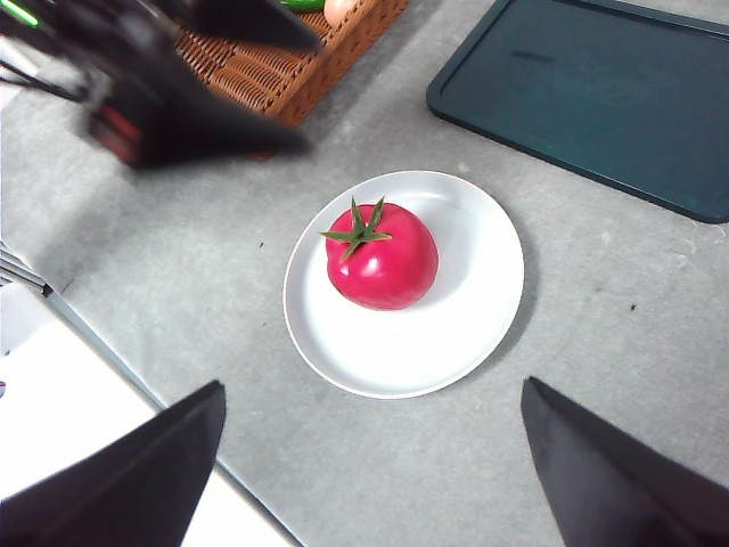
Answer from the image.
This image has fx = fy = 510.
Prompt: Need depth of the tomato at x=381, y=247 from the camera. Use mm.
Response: Approximately 342 mm

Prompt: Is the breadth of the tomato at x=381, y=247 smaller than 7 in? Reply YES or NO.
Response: YES

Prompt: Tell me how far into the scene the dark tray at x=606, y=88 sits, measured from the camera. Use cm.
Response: Approximately 41.3 cm

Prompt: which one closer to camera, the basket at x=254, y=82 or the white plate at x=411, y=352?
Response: The white plate

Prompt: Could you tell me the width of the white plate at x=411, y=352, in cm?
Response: Approximately 18.5 cm

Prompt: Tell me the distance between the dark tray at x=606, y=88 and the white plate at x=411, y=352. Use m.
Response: Approximately 0.263 m

